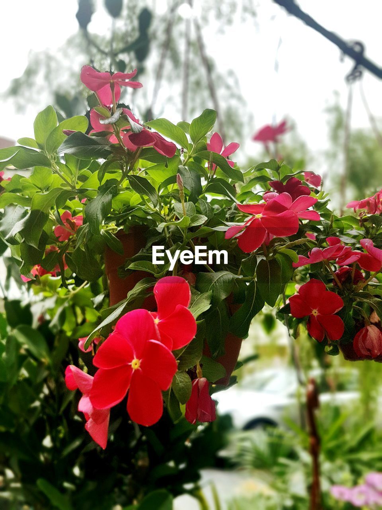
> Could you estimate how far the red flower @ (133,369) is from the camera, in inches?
around 12.8 inches
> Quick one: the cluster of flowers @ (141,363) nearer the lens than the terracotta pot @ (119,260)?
yes
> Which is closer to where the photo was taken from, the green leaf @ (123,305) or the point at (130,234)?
the green leaf @ (123,305)
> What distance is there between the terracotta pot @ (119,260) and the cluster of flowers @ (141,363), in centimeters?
around 13.6 centimeters
